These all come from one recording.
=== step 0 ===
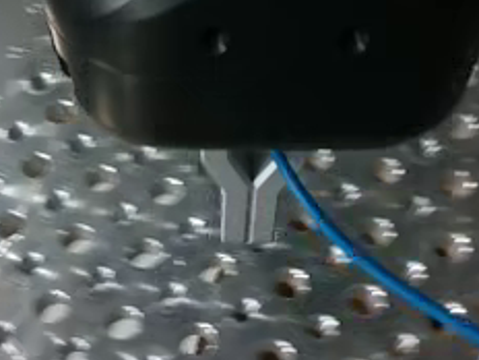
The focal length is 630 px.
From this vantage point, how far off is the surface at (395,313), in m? 0.165 metres
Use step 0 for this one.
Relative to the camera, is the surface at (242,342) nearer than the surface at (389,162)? yes
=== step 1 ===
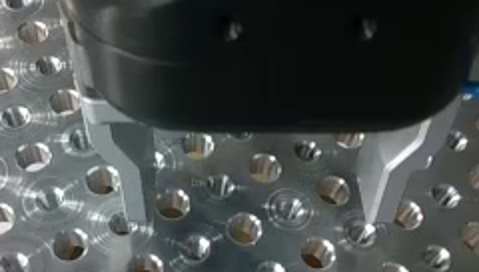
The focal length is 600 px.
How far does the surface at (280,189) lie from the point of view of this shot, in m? 0.167 metres
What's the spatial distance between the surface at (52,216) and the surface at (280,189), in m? 0.061 metres
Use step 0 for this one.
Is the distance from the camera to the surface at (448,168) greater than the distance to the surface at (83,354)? yes
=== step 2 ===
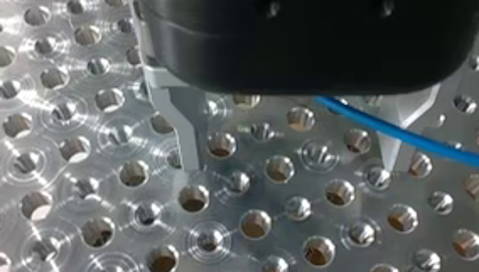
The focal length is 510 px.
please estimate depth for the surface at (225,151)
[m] 0.166 metres
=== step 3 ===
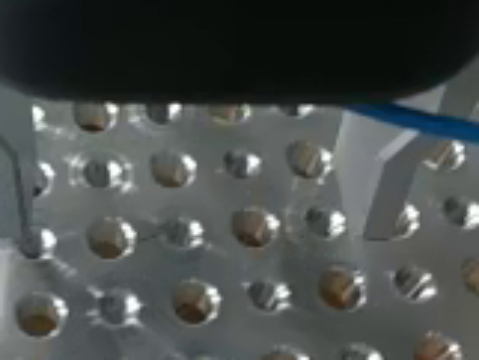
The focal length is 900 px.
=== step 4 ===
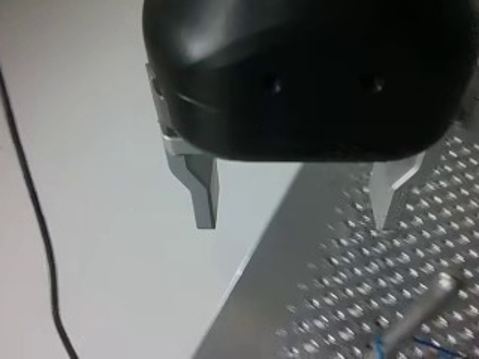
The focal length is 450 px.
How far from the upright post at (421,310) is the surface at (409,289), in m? 0.150 metres
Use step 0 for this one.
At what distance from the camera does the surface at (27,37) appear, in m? 0.208 metres
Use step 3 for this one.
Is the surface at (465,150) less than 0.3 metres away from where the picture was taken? yes
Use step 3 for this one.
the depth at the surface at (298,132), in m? 0.190 metres
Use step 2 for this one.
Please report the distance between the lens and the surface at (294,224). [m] 0.153 metres
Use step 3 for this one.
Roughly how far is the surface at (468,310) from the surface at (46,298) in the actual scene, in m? 0.079 metres
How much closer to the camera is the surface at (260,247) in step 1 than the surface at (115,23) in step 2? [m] 0.030 metres
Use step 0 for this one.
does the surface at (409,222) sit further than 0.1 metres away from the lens yes
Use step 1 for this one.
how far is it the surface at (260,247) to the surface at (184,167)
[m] 0.031 metres
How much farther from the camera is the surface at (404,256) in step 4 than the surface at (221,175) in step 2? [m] 0.207 metres
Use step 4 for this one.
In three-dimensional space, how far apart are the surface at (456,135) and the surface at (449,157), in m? 0.032 metres
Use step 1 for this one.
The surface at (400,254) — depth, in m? 0.160 metres
